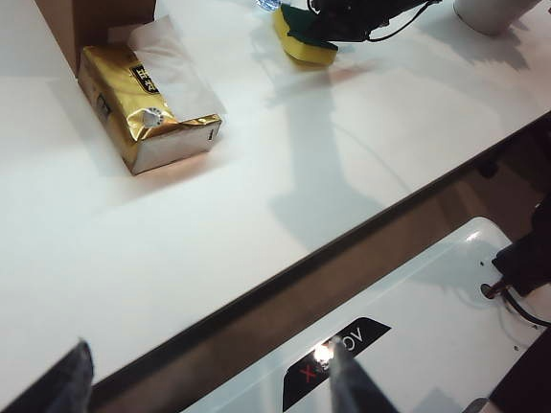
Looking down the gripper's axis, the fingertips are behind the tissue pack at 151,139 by 33 centimetres.
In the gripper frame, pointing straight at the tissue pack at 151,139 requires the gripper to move down.
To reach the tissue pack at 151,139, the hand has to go left.
